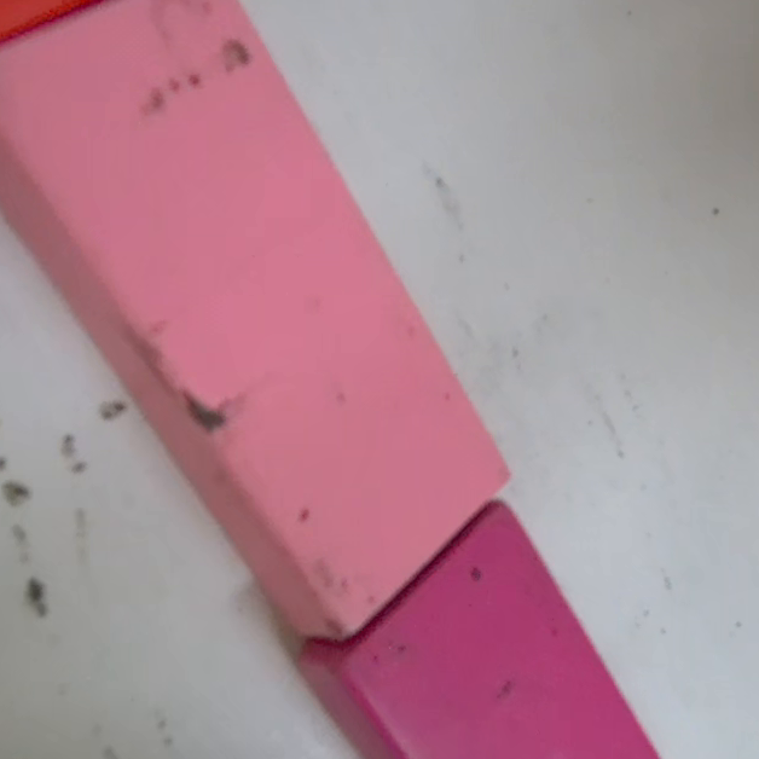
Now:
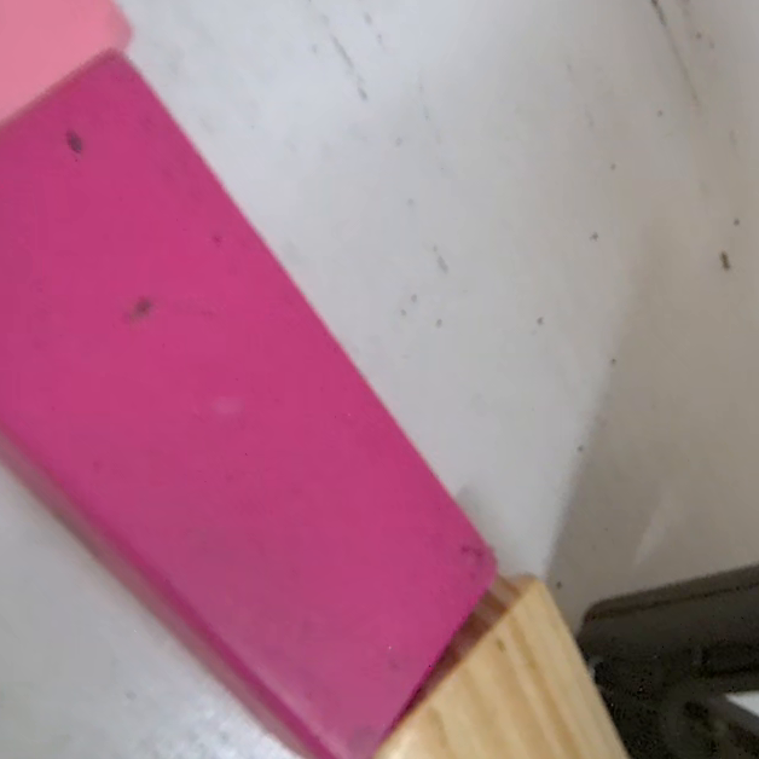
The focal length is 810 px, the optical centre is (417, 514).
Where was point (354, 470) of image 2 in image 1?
out of view
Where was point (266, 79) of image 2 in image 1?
[556, 451]
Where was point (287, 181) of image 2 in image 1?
[564, 528]
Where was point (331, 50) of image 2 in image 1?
[602, 423]
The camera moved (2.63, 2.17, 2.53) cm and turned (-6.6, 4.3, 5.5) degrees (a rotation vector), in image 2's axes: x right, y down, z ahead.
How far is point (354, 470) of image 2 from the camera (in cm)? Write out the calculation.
Match in image 1: out of view, so can't triangulate
Depth by eye ~ 8.3 cm
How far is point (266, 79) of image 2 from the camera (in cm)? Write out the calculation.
Match in image 1: (556, 451)
Lens distortion: small, but non-square pixels can throw off triangulation
Depth by eye ~ 8.9 cm
